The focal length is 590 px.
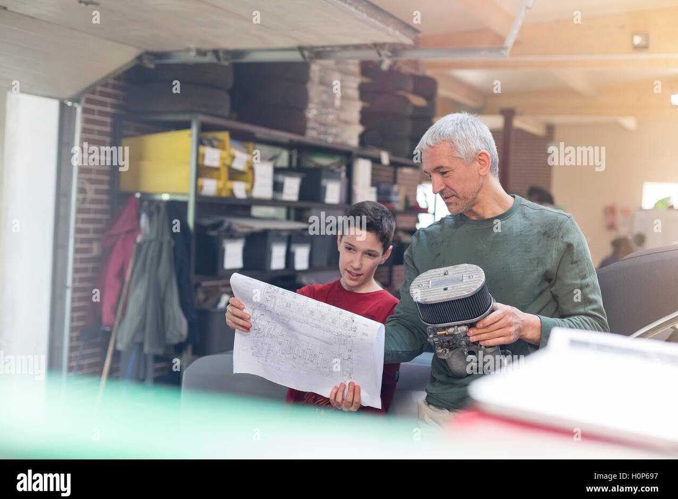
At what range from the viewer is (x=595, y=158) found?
13875 mm

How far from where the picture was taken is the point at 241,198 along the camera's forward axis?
4195 millimetres

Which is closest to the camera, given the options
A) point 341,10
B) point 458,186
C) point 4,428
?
point 458,186

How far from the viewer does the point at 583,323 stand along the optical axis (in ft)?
5.26

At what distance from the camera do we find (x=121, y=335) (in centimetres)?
367

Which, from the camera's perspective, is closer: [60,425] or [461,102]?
[60,425]

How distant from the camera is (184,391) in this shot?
2327mm

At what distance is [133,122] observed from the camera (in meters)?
4.24

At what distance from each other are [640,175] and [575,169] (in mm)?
1326

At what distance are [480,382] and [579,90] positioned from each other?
992cm

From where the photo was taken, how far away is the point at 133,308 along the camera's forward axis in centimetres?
367

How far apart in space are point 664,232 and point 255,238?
325 centimetres

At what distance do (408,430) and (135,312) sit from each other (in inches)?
89.6

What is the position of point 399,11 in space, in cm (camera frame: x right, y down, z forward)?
(37, -144, 362)

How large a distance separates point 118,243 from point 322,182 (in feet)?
5.94

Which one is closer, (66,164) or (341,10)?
(341,10)

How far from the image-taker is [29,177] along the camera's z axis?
11.9ft

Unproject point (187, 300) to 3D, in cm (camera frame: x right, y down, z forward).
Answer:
(-96, 32, 379)

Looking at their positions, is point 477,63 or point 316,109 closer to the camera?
point 316,109

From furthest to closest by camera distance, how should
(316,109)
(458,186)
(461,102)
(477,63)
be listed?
(461,102)
(477,63)
(316,109)
(458,186)

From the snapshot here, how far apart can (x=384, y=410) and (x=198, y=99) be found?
103 inches

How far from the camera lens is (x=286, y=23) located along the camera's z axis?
272 cm

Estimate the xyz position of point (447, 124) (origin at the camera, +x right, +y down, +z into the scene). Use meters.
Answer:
(0.33, -0.38, 1.82)
